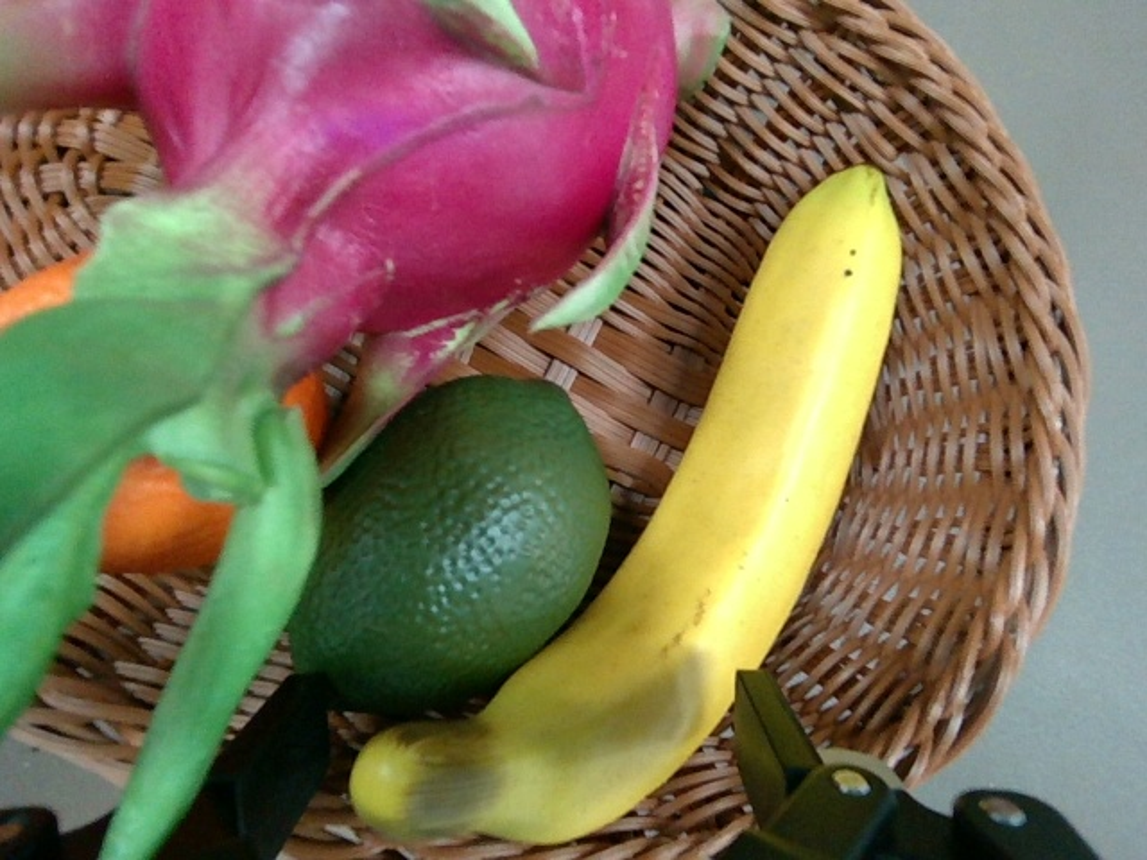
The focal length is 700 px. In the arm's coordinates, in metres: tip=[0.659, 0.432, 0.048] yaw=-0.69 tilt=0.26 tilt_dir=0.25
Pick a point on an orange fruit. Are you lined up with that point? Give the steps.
Orange fruit: pixel (162, 511)
Spot straight below the gripper: (531, 685)
Offset right in the image ~ -0.070 m
Offset up in the image ~ 0.042 m
Image right, in the arm's axes = (cos(yaw), sin(yaw)) = (cos(-0.69), sin(-0.69)) = (0.771, -0.637)
Image up, in the arm's axes = (-sin(yaw), cos(yaw)) = (0.637, 0.771)
Move = offset right * image right + offset up * image up = -0.070 * (0.771, -0.637) + 0.042 * (0.637, 0.771) = (-0.027, 0.077) m
Target = tip + move = (0.659, 0.432) + (-0.027, 0.077) = (0.632, 0.509) m
Distance to move = sqrt((-0.027)**2 + 0.077**2) = 0.082 m
Lined up (within 0.02 m)? 0.082 >= 0.02, so no
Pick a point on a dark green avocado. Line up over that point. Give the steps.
Dark green avocado: pixel (456, 538)
Spot straight below the gripper: (531, 685)
Offset right in the image ~ -0.018 m
Offset up in the image ~ 0.037 m
Image right, in the arm's axes = (cos(yaw), sin(yaw)) = (cos(-0.69), sin(-0.69)) = (0.771, -0.637)
Image up, in the arm's axes = (-sin(yaw), cos(yaw)) = (0.637, 0.771)
Move = offset right * image right + offset up * image up = -0.018 * (0.771, -0.637) + 0.037 * (0.637, 0.771) = (0.010, 0.040) m
Target = tip + move = (0.659, 0.432) + (0.010, 0.040) = (0.669, 0.472) m
Distance to move = sqrt(0.010**2 + 0.040**2) = 0.041 m
Already lined up (within 0.02 m)? 0.041 >= 0.02, so no
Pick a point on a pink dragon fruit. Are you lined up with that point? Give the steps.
Pink dragon fruit: pixel (395, 162)
Spot straight below the gripper: (531, 685)
Offset right in the image ~ -0.028 m
Offset up in the image ~ 0.100 m
Image right, in the arm's axes = (cos(yaw), sin(yaw)) = (cos(-0.69), sin(-0.69)) = (0.771, -0.637)
Image up, in the arm's axes = (-sin(yaw), cos(yaw)) = (0.637, 0.771)
Move = offset right * image right + offset up * image up = -0.028 * (0.771, -0.637) + 0.100 * (0.637, 0.771) = (0.042, 0.095) m
Target = tip + move = (0.659, 0.432) + (0.042, 0.095) = (0.701, 0.527) m
Distance to move = sqrt(0.042**2 + 0.095**2) = 0.104 m
Lined up (within 0.02 m)? 0.104 >= 0.02, so no
